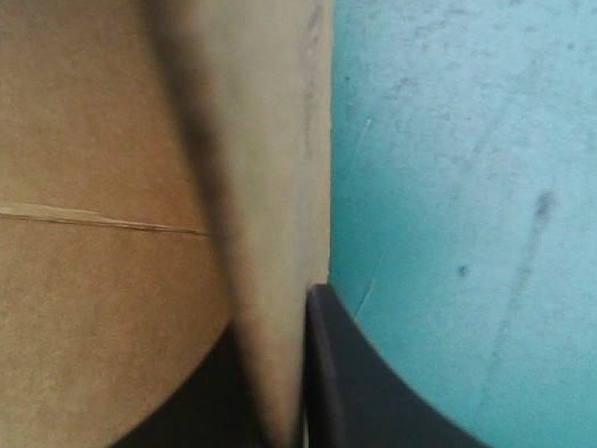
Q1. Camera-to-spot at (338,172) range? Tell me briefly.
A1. That's 220 mm.

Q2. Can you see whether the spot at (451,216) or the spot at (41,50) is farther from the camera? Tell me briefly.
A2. The spot at (451,216) sits farther back.

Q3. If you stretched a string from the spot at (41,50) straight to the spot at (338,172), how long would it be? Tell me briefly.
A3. Just about 114 mm.

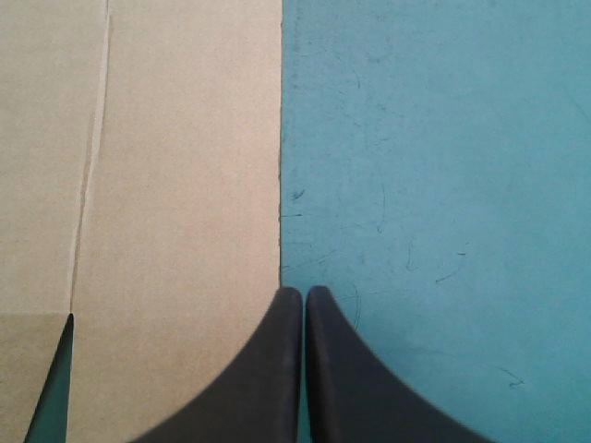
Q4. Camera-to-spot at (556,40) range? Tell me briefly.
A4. That's 259 mm.

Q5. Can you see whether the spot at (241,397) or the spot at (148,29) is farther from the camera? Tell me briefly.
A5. The spot at (148,29) sits farther back.

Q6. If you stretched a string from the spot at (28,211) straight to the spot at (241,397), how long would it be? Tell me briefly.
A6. Just about 207 mm.

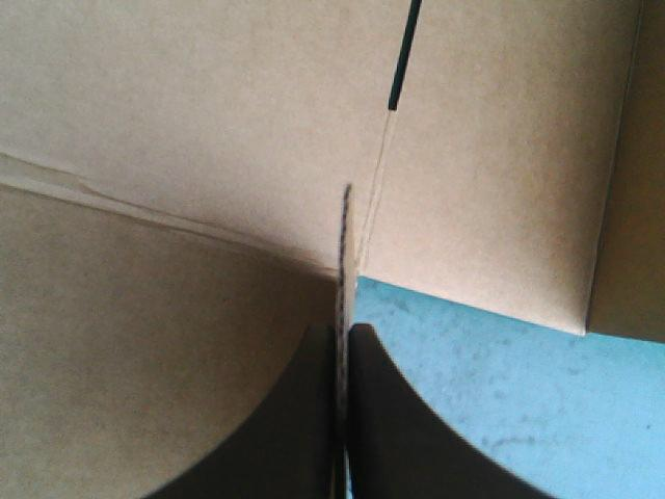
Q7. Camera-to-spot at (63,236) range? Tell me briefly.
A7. That's 147 mm.

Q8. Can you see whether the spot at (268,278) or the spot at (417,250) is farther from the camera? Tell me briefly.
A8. The spot at (417,250) sits farther back.

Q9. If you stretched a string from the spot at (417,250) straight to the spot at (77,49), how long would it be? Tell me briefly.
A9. Just about 132 mm.

